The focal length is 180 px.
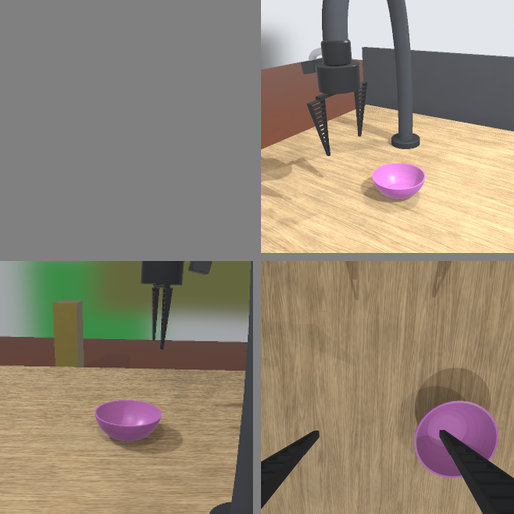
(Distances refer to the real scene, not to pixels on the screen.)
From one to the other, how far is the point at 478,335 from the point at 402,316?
0.386ft

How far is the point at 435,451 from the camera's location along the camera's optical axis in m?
0.300

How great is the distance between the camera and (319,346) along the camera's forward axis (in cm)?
27.7

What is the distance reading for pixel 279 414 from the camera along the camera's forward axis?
0.983 feet

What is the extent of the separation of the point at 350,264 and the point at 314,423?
0.805 ft

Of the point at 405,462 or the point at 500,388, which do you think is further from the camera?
the point at 405,462

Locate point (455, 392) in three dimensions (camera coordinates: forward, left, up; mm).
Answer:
(292, -109, -8)

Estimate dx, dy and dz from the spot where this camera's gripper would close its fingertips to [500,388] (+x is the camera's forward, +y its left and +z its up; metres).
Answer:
(0.144, -0.187, 0.035)

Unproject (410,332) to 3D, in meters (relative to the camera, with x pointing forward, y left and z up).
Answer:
(0.273, -0.035, 0.083)

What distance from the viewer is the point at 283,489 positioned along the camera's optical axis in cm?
33.0

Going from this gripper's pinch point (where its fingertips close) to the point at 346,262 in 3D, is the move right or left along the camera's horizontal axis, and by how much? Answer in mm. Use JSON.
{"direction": "left", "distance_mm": 51}

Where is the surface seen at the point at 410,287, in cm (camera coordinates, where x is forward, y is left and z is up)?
(26.0, -3.3, 14.3)

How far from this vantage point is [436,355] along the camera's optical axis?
0.918ft

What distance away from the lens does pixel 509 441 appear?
0.311 m

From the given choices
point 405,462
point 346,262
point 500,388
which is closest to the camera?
point 346,262

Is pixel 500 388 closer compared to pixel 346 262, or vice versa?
pixel 346 262

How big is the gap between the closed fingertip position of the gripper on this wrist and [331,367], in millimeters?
173

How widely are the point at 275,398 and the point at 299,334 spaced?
0.362 ft

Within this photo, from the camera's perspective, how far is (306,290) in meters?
0.260

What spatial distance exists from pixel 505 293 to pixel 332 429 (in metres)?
0.337

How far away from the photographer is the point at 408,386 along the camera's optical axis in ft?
0.952

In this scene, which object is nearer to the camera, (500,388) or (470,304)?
(470,304)

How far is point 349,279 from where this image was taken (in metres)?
0.257

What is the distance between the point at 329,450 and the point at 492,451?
0.849 ft

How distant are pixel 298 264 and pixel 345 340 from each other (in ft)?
0.390

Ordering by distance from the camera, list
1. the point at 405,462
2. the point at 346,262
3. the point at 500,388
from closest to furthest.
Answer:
the point at 346,262 → the point at 500,388 → the point at 405,462

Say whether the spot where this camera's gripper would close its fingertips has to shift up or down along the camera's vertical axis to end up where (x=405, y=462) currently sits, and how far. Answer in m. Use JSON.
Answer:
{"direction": "down", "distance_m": 0.095}
